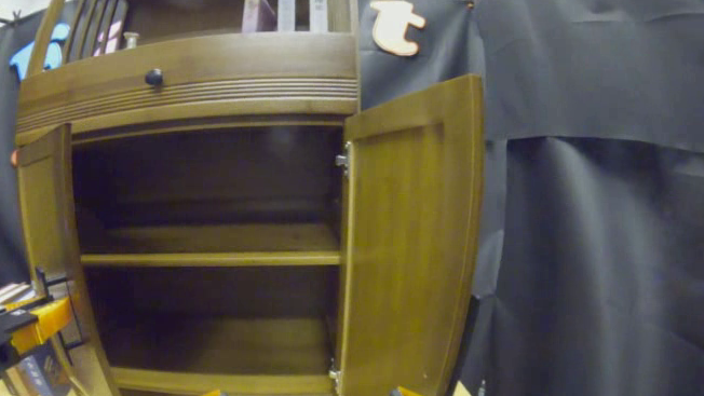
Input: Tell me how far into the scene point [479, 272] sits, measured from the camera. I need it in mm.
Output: Around 1126 mm
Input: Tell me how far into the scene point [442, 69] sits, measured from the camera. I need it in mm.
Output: Around 1114 mm
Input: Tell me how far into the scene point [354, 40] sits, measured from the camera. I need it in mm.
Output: Around 471 mm
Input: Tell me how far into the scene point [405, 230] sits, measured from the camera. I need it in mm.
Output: Around 317 mm
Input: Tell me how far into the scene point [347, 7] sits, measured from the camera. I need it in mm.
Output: Around 498 mm
